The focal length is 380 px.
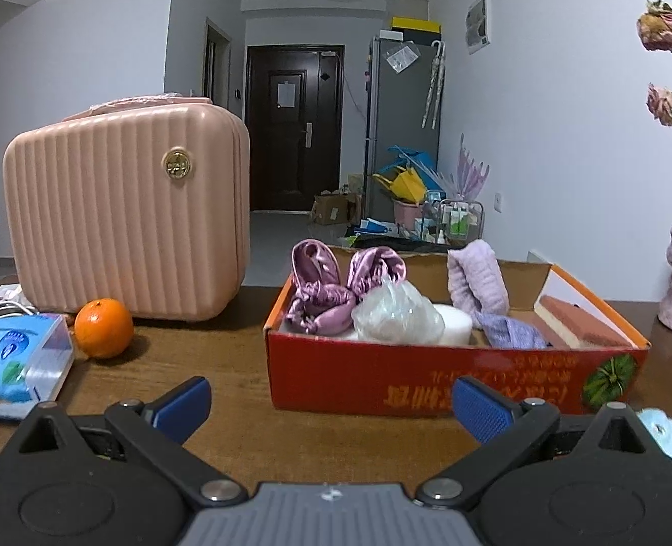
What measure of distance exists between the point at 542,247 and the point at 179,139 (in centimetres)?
137.5

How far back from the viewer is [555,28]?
1.05m

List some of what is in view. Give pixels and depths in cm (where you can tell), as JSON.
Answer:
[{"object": "pink ribbed suitcase", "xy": [127, 211], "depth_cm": 34.6}, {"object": "red cardboard box", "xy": [416, 378], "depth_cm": 26.5}, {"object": "blue plush", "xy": [670, 437]}]

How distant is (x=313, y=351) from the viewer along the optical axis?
0.859 ft

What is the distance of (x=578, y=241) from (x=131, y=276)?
1.25m

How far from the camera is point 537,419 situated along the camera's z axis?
8.2cm

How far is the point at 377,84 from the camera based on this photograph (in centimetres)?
266.8

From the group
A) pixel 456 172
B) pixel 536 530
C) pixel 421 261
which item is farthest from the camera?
pixel 456 172

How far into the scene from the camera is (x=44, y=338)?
0.26 metres

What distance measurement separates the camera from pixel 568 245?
113.7 cm

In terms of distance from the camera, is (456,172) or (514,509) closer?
(514,509)

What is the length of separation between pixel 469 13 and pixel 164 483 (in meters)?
2.63

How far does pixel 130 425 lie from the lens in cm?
7.8

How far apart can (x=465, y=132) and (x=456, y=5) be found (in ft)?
3.41

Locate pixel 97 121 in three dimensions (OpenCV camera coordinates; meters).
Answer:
(-0.245, -0.158, 0.313)

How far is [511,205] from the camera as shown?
5.237 feet

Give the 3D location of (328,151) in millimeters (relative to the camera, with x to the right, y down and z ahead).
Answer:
(-96, -1512, 4555)

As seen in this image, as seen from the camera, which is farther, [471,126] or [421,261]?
[471,126]
